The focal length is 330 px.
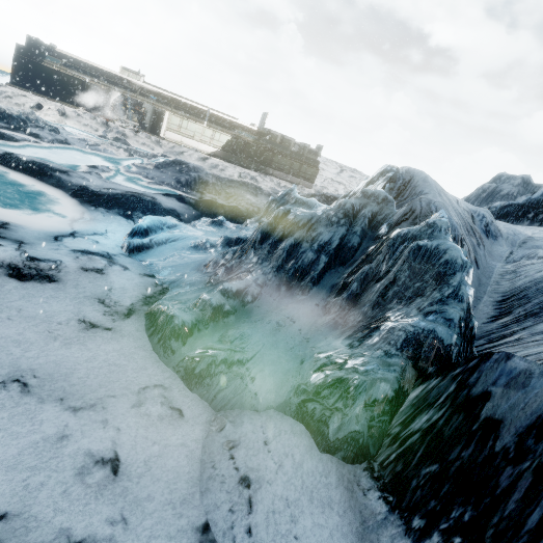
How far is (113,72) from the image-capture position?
33574mm

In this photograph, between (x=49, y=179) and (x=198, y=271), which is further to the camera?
(x=49, y=179)

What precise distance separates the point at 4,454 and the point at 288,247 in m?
5.53

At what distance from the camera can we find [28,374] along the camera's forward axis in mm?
5136

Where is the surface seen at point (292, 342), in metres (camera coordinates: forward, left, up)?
(6.23, -0.38, -1.28)

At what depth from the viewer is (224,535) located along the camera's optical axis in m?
4.10

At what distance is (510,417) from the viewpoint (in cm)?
386

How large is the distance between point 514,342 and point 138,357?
6.51 metres

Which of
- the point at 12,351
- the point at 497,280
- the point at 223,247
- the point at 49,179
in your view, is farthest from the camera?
the point at 49,179

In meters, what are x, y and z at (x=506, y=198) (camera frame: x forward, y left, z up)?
(35.89, -25.40, 7.98)

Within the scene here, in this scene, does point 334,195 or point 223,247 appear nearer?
point 223,247

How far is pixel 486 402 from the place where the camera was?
3999 mm

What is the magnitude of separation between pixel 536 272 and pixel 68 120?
33471 millimetres

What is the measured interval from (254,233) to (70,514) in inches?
237

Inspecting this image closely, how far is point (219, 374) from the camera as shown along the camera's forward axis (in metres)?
5.99

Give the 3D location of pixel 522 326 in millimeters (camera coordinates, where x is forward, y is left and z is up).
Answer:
(5931, -4367, -934)

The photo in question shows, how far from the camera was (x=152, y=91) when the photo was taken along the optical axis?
113ft

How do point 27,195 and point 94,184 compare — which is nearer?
point 27,195

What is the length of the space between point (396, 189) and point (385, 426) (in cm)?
612

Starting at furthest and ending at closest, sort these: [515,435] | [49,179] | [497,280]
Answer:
[49,179], [497,280], [515,435]

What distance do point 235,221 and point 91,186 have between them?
6.31 m

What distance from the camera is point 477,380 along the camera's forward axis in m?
4.12

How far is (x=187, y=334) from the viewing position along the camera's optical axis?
6472mm
